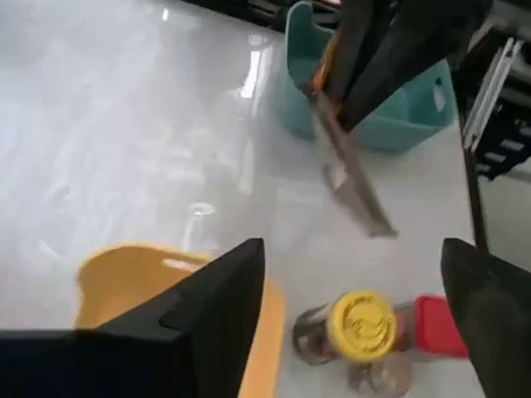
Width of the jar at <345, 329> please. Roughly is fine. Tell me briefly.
A grasp on the jar at <345, 329> requires a jaw opening of about 0.04 meters.
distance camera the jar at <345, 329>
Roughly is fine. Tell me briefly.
In camera coordinates, the jar at <345, 329> has a depth of 0.26 meters.
